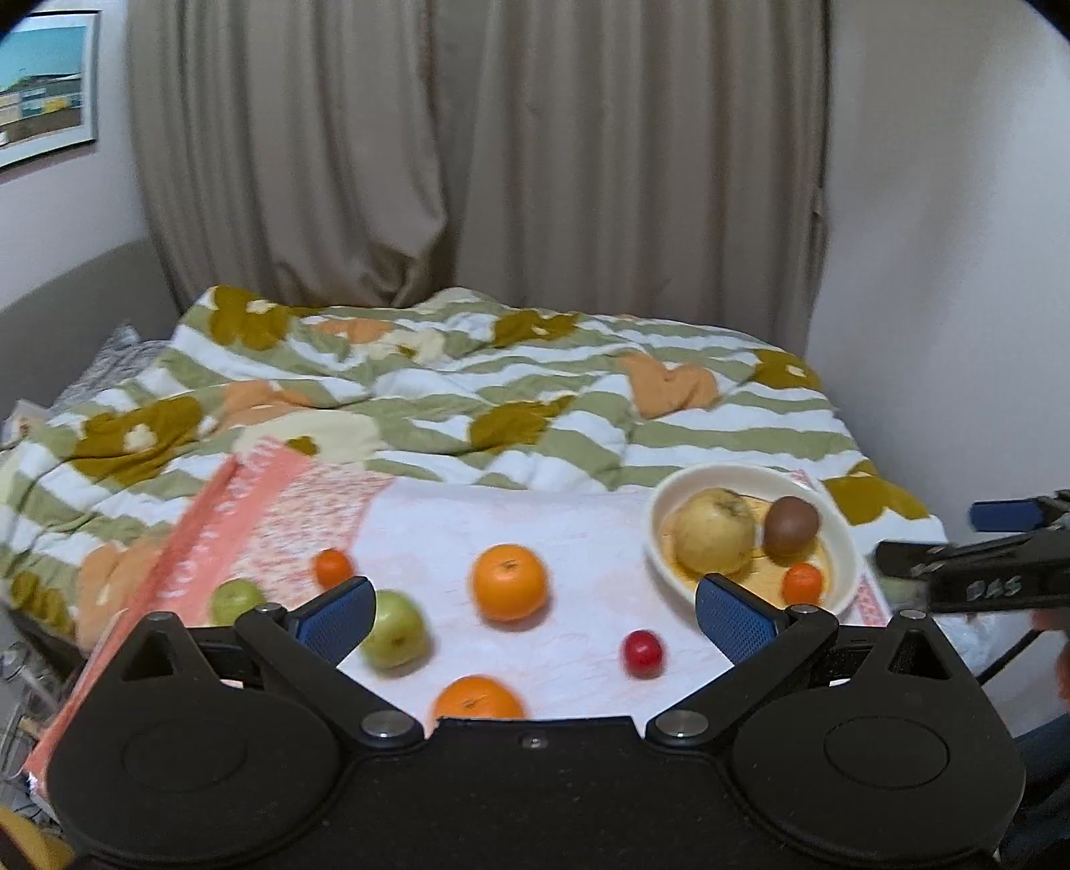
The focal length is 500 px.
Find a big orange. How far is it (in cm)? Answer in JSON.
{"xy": [510, 587], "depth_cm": 34.3}
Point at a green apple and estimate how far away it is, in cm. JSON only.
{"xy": [399, 638], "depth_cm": 31.0}
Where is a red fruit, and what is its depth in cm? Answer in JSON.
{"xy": [640, 650], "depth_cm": 31.8}
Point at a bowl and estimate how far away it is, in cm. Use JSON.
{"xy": [756, 481], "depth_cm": 46.3}
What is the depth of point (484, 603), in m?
0.346
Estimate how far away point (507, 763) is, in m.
0.055
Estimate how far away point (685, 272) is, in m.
1.400
